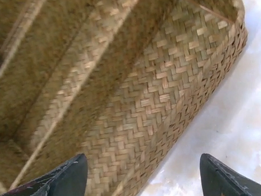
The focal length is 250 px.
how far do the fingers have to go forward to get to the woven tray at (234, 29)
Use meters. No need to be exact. 0.09m
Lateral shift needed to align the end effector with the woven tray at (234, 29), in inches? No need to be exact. right by 3in
